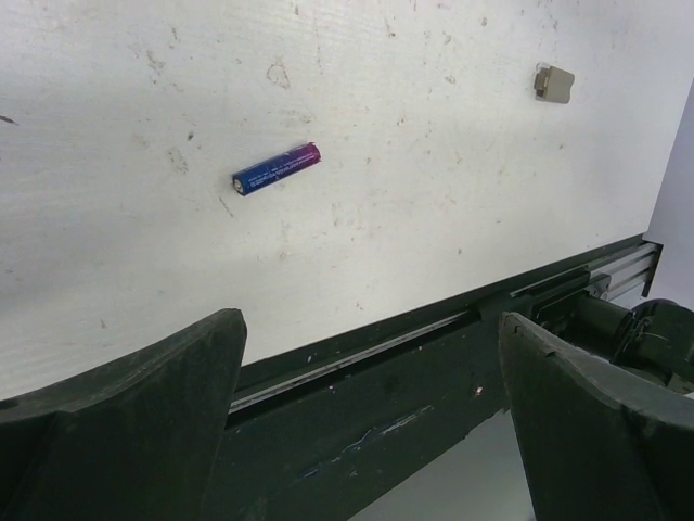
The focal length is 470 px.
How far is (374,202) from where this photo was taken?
0.910 feet

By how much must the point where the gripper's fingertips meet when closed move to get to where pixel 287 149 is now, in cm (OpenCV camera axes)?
(-3.6, -7.2, 8.0)

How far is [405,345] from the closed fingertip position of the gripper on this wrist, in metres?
0.21

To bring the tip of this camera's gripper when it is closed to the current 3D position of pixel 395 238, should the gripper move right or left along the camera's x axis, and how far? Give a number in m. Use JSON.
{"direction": "right", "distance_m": 0.024}

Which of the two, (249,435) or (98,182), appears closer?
(98,182)

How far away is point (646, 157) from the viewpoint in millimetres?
560

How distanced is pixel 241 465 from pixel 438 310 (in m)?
0.18

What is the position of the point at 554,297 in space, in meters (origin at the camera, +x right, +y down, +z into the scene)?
(0.226, 0.041, 0.492)

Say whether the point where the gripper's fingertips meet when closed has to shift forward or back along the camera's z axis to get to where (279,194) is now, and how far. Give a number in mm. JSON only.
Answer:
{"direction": "forward", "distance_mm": 85}

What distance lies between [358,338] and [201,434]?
0.646ft

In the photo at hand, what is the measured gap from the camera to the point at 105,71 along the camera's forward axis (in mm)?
173

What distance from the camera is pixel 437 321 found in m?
0.37

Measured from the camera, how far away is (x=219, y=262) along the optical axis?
0.739ft

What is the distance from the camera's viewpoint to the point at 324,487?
1.082ft

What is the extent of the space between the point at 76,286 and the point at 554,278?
0.45 meters

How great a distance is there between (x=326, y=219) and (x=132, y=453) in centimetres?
18.2

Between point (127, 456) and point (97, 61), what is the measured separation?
141 millimetres

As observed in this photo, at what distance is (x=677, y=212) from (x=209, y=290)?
74.1 centimetres

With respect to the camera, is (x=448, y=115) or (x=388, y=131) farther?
(x=448, y=115)

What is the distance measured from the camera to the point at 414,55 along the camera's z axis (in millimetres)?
262

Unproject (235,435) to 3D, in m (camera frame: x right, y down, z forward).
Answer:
(-0.062, 0.098, 0.266)

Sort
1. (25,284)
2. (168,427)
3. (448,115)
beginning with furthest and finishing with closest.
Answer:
(448,115), (25,284), (168,427)

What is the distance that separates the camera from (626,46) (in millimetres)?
426

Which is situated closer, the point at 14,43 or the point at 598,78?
the point at 14,43

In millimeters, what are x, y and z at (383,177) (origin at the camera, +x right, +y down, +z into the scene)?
(22, -49, 275)

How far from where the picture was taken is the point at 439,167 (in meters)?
0.31

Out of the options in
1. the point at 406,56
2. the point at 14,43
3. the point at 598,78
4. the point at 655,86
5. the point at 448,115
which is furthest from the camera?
the point at 655,86
